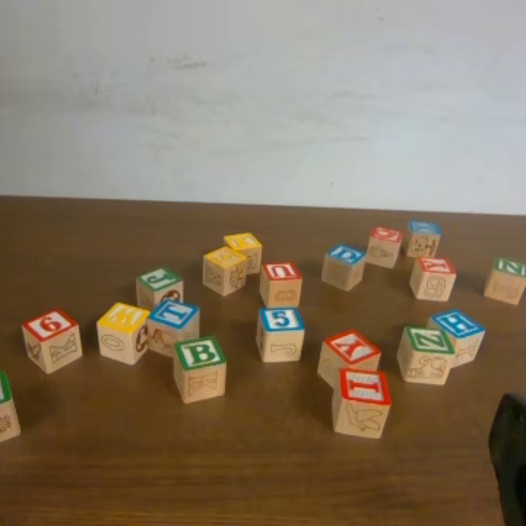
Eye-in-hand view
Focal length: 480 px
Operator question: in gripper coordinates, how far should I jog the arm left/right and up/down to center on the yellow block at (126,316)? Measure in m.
Left 0.078 meters, then down 0.122 meters.
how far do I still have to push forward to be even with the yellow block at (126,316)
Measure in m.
0.236 meters.
